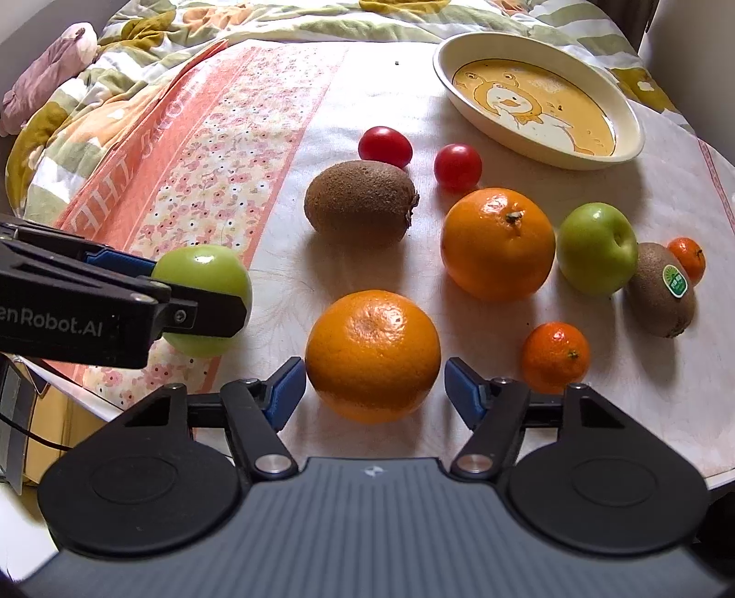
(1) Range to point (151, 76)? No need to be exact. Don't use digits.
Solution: Six hundred fifty-five millimetres.
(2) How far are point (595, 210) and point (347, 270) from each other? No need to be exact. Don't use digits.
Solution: One hundred forty-six millimetres.
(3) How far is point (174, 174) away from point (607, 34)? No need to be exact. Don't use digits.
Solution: One thousand one hundred sixty-three millimetres.
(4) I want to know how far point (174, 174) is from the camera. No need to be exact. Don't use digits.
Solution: Two hundred thirty-seven millimetres.
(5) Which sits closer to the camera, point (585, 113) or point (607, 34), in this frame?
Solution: Point (585, 113).
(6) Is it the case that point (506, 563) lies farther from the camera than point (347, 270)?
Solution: No.
